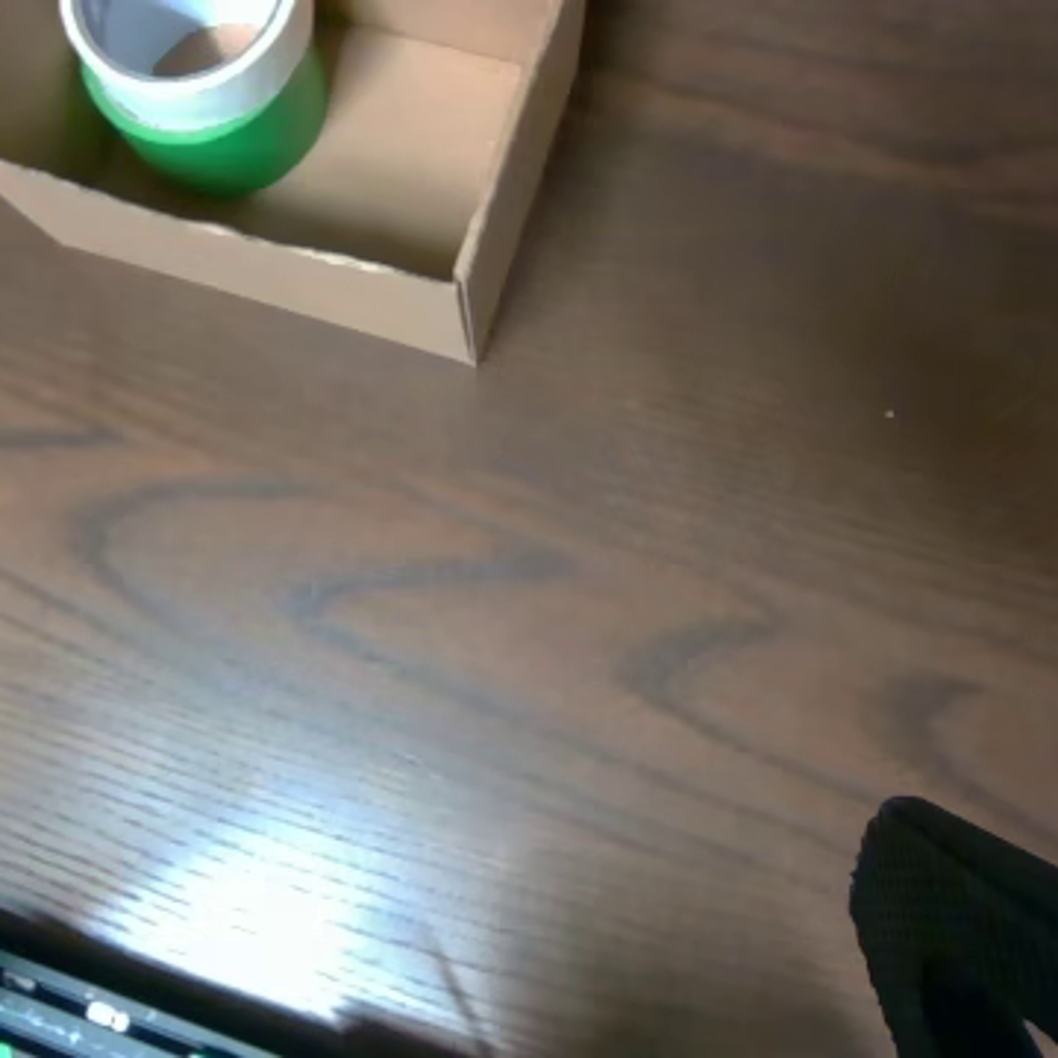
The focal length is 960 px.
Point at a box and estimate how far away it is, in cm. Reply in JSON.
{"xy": [454, 74], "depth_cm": 40.2}
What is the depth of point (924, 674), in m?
0.35
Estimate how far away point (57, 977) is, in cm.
35.9
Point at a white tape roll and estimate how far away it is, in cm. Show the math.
Location: (180, 104)
Edges: (89, 66), (295, 66)
Apparent size = 295 - 89 = 206 px
Actual size ≈ 6.9 cm
Distance from the camera = focal length * actual size / apparent size = 960 * 6.9 / 206 = 32.2 cm
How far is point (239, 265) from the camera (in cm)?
34.8
